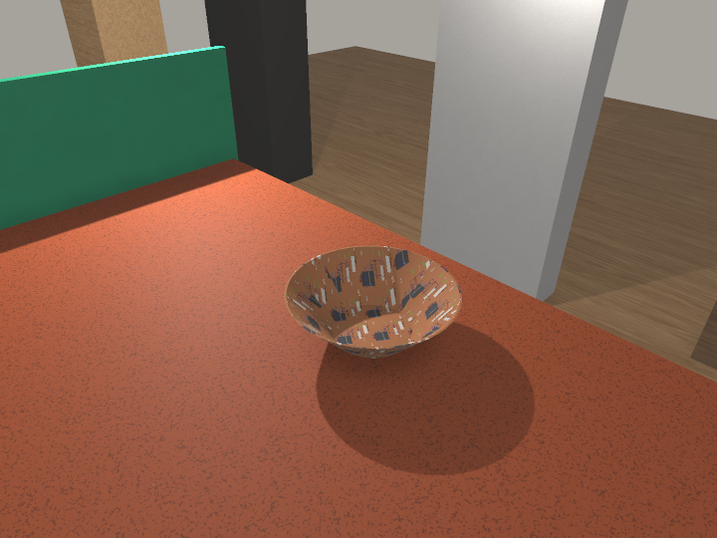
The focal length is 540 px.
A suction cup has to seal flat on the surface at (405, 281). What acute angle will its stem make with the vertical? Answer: 49°
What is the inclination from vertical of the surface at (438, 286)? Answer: 41°
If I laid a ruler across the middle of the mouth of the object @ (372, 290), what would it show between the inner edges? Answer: 22.7 cm
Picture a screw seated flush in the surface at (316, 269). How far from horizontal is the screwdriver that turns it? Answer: 41°
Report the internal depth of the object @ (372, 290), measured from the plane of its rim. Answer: 6.6 cm
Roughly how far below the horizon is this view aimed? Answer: 33°
